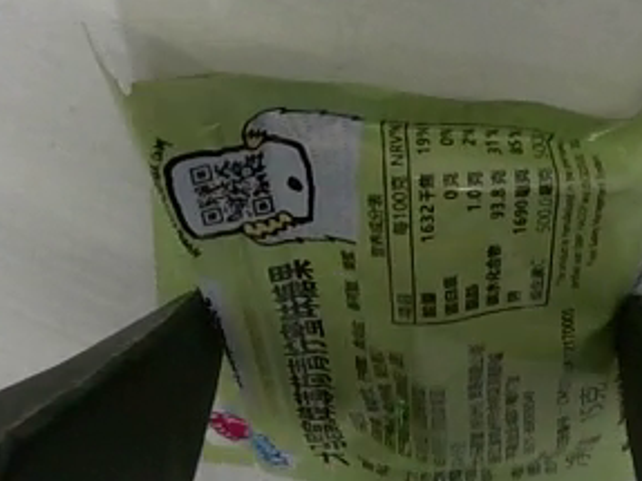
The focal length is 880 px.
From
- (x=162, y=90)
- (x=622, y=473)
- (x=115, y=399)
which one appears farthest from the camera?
(x=622, y=473)

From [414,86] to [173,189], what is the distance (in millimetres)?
38

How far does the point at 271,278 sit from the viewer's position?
0.445 feet

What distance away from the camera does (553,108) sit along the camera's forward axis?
12.5 centimetres

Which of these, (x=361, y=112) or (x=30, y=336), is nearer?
(x=361, y=112)

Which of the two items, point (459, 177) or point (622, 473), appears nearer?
point (459, 177)

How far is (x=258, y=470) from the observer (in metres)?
0.17

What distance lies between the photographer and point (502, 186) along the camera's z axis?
11.9 centimetres

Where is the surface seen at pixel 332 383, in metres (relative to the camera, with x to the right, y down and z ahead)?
(0.002, 0.024, 0.147)

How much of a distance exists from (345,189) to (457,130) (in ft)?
0.06

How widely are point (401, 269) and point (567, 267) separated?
0.97 inches

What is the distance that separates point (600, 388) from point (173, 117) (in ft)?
0.27

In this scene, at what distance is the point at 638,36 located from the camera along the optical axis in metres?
0.12

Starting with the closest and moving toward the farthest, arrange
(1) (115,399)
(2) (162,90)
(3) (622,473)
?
(1) (115,399) < (2) (162,90) < (3) (622,473)

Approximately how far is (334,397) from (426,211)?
1.65 inches

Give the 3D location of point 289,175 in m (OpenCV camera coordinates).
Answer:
(-0.004, -0.009, 0.125)

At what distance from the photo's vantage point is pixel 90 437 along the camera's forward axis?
10.3cm

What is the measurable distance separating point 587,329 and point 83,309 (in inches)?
3.38

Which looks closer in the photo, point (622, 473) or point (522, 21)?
point (522, 21)

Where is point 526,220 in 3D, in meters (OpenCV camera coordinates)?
(0.029, -0.003, 0.121)

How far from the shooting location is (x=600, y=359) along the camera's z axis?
0.14 m

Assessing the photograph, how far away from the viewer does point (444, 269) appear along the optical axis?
5.02 inches

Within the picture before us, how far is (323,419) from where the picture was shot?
15.2cm
